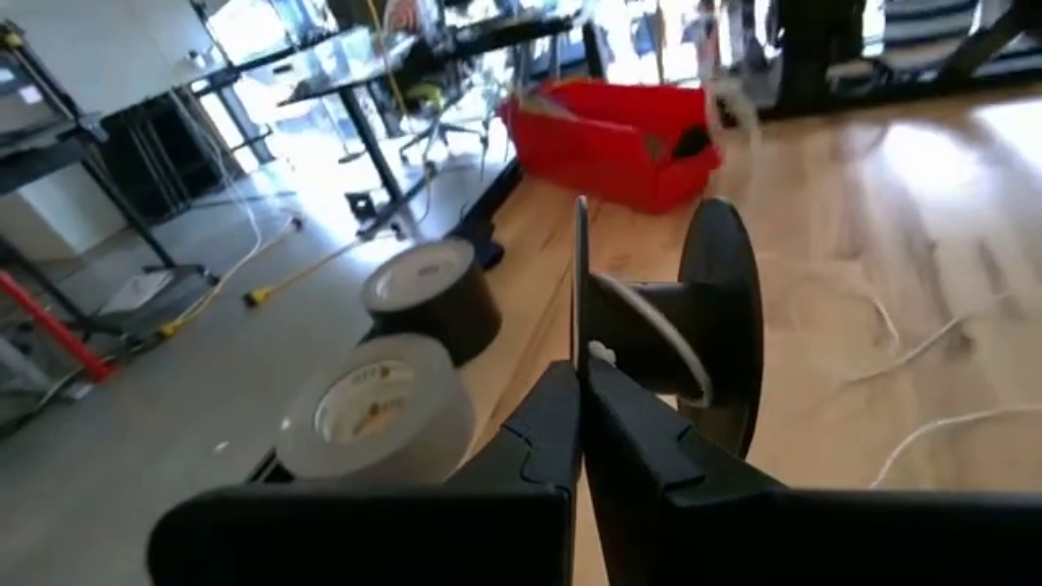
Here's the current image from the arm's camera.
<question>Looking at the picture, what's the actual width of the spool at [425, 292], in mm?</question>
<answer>Close to 102 millimetres.</answer>
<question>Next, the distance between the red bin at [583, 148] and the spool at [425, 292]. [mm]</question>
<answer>Close to 268 millimetres.</answer>
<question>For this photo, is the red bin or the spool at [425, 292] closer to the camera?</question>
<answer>That's the spool.</answer>
